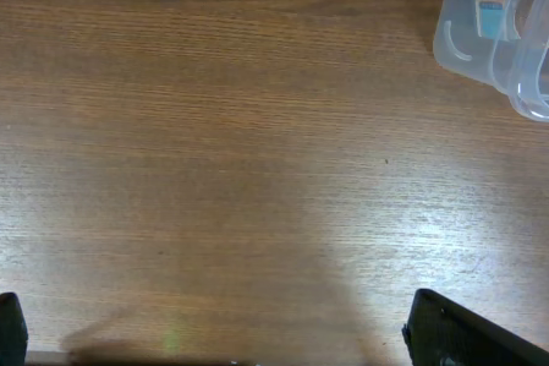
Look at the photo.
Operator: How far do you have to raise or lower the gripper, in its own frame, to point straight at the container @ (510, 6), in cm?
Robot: up 6.1
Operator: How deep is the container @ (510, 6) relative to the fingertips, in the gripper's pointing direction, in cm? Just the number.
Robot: 12.3
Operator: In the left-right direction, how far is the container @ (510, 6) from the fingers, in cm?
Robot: right 13.3
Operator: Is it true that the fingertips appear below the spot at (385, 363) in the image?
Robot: no
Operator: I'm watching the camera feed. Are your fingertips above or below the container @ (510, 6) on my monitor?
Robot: below
